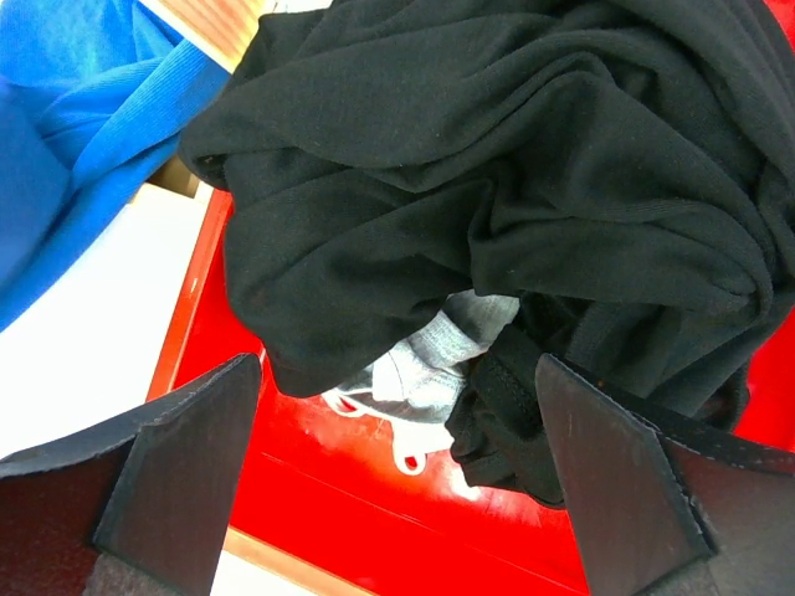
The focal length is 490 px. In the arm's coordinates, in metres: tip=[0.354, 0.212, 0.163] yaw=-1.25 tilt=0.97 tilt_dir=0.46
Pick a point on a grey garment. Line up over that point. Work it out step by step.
Grey garment: pixel (415, 384)
Going straight down, the gripper lands at: (427, 360)
Error right in the image ~ -0.007 m
Error up in the image ~ -0.011 m
Image right, in the arm's axes = (cos(yaw), sin(yaw)) = (cos(-1.25), sin(-1.25)) = (0.315, -0.949)
Image up, in the arm's axes = (-sin(yaw), cos(yaw)) = (0.949, 0.315)
Move = error right * image right + error up * image up = -0.007 * (0.315, -0.949) + (-0.011) * (0.949, 0.315) = (-0.013, 0.003) m
Goal = tip + move = (0.354, 0.212) + (-0.013, 0.003) = (0.341, 0.215) m
Distance to move = sqrt((-0.013)**2 + 0.003**2) = 0.013 m
Lined up already (within 0.02 m)? 0.013 < 0.02, so yes
